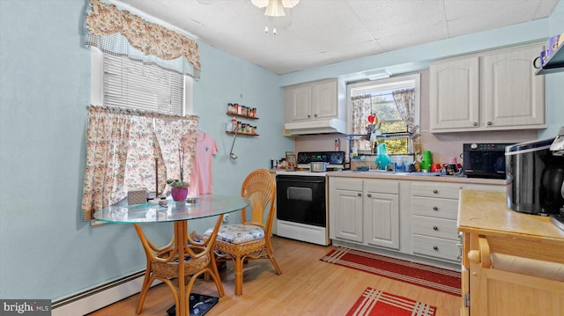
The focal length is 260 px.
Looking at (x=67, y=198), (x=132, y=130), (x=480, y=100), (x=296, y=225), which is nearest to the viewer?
(x=67, y=198)

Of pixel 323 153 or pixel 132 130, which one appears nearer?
pixel 132 130

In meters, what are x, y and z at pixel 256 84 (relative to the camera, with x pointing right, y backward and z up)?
(-0.36, -3.61, 1.03)

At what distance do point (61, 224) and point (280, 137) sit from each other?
9.29ft

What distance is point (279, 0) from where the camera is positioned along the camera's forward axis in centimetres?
164

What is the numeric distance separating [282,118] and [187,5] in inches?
86.2

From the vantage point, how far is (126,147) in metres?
2.12

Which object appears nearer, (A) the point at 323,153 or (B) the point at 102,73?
(B) the point at 102,73

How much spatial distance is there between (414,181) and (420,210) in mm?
304

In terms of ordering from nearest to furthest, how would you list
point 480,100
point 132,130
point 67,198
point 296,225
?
point 67,198 → point 132,130 → point 480,100 → point 296,225

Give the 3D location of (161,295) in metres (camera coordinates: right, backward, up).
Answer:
(-1.00, -2.15, -1.15)

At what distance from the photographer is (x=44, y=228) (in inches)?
68.2

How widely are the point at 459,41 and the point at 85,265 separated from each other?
401cm

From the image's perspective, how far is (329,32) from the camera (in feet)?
8.66

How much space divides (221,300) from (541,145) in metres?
2.18

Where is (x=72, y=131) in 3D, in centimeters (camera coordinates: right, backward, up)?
(-152, -187, 19)

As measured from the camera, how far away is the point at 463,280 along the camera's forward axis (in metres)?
1.07

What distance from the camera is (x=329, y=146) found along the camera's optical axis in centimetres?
398

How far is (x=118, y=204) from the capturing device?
2041 millimetres

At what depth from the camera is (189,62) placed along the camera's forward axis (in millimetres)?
2660

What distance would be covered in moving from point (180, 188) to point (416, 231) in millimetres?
2372

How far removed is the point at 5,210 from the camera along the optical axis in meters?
1.58

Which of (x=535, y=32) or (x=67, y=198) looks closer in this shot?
(x=67, y=198)
